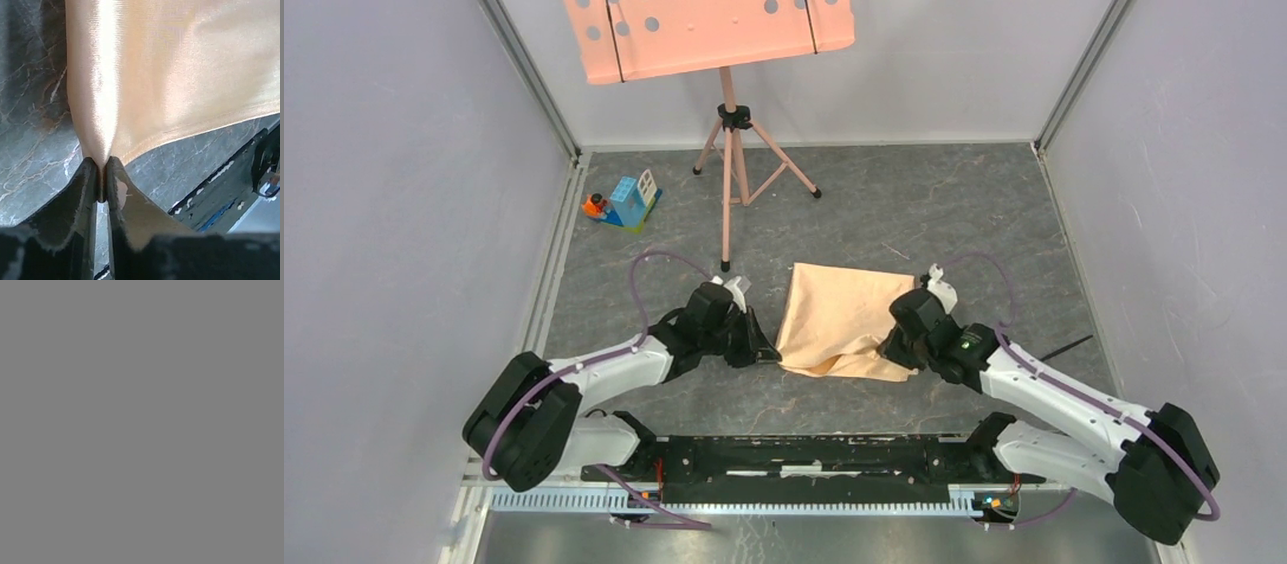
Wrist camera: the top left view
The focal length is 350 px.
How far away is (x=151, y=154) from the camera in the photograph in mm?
245

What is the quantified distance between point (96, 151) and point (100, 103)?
20mm

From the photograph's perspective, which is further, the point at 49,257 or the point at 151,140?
the point at 151,140

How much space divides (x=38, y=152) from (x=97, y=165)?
0.149 feet

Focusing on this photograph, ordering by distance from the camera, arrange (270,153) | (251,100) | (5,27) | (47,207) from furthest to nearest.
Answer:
(270,153) → (251,100) → (5,27) → (47,207)

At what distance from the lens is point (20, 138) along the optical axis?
0.504 ft

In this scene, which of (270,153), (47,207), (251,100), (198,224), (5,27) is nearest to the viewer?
(47,207)

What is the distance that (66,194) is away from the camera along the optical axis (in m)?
0.10

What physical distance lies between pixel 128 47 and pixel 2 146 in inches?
3.03

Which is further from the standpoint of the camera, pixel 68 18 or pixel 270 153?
pixel 270 153

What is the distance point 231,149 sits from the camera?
0.36 m

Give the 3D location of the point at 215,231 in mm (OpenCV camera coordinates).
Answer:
(83, 102, 403)

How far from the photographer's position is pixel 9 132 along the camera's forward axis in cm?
14.8

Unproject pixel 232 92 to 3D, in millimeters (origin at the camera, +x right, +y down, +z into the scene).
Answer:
(60, -32, 233)

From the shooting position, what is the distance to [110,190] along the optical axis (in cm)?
10.4

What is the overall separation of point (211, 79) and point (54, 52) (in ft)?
0.35

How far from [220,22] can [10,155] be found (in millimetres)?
146

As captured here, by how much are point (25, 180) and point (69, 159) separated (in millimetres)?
27

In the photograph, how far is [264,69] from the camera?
24.1 centimetres

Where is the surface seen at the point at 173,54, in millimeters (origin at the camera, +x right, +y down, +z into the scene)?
(19, -49, 198)

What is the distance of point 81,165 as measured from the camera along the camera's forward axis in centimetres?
12.8

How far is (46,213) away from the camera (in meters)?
0.09

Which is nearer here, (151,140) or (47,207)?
(47,207)
